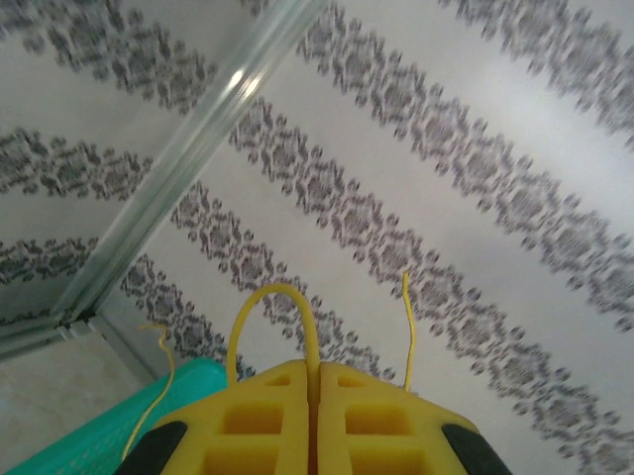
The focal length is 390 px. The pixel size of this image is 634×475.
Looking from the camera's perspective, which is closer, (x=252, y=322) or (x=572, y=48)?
(x=572, y=48)

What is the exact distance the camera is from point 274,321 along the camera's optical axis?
494 millimetres

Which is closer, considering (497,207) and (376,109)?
(497,207)

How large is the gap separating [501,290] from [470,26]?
0.28 meters

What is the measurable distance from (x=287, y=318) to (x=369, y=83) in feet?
0.97

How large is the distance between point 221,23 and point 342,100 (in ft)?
0.50

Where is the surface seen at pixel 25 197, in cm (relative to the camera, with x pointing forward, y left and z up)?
(37.3, 27.6, 4.2)

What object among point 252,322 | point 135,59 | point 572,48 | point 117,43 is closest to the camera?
point 117,43

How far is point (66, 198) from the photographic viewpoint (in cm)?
41.5

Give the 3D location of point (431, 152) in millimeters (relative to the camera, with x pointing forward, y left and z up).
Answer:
(427, -133, 97)

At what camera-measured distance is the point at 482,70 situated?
15.97 inches

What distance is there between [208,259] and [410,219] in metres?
0.26

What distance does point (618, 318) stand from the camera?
0.39m

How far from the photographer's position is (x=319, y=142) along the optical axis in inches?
18.17

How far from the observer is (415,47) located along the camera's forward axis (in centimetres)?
42.3

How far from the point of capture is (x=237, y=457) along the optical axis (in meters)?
0.06

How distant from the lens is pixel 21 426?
37.8cm

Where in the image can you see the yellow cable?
[273, 288]
